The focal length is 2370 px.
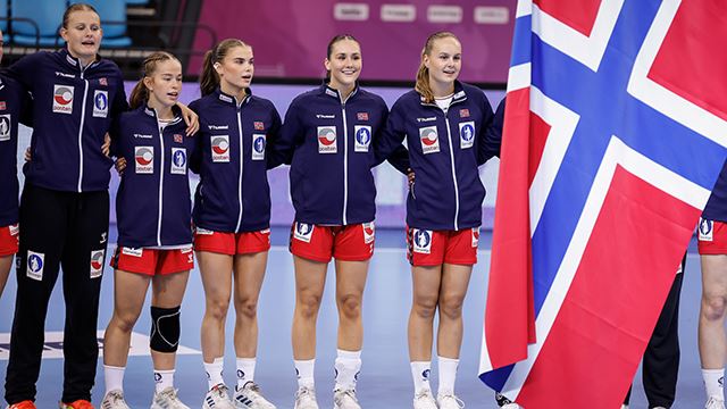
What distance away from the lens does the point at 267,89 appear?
28.0 metres

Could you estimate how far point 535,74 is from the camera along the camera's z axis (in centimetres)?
940

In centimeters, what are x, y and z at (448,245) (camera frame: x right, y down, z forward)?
(48, 23, 1342)

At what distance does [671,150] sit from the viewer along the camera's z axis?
8734 millimetres

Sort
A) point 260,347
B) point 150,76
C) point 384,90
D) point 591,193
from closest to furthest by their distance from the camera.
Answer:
point 591,193, point 150,76, point 260,347, point 384,90

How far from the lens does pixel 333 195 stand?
1345 centimetres

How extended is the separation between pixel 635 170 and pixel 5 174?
4.69 meters

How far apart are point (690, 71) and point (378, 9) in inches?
1099

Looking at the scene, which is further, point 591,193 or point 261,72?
point 261,72

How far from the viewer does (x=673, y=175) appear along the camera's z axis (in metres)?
8.73

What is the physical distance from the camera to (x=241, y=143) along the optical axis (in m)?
13.5

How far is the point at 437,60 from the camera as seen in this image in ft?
43.5

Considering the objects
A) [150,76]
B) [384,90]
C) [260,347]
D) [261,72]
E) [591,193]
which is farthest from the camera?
[261,72]

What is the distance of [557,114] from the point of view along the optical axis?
362 inches

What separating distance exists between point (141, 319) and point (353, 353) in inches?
212

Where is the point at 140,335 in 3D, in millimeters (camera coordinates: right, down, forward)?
(-1651, 970, 17516)

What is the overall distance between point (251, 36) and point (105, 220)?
23.2 m

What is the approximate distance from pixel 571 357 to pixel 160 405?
4.82 metres

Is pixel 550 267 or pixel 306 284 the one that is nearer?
pixel 550 267

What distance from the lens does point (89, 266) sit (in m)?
13.0

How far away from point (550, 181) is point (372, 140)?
4637 mm

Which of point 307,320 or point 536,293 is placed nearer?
point 536,293

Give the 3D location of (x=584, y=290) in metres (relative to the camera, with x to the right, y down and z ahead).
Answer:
(0.83, 0.32, 8.95)
